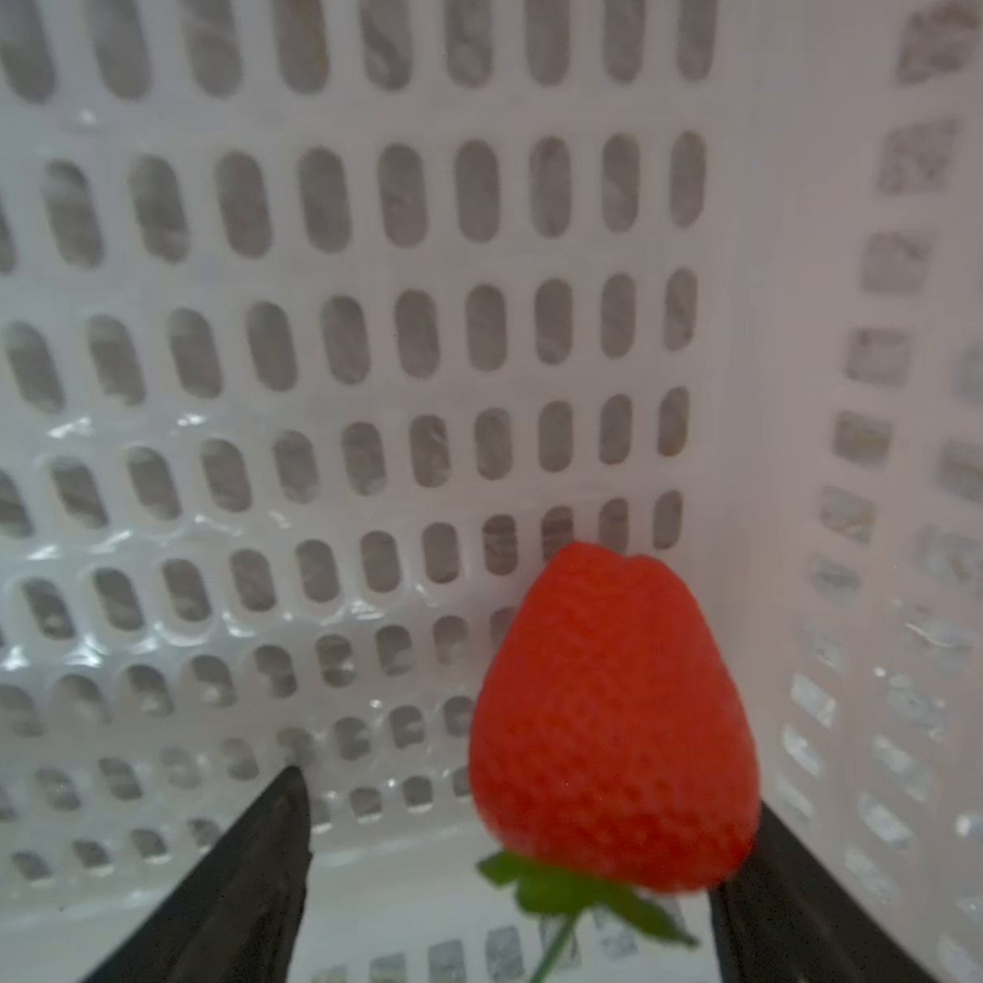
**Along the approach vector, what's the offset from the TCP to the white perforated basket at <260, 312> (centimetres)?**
1.5 cm

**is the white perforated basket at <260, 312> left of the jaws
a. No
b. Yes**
b

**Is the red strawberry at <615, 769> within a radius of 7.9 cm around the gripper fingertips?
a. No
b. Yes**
b

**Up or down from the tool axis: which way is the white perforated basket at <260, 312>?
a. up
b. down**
a

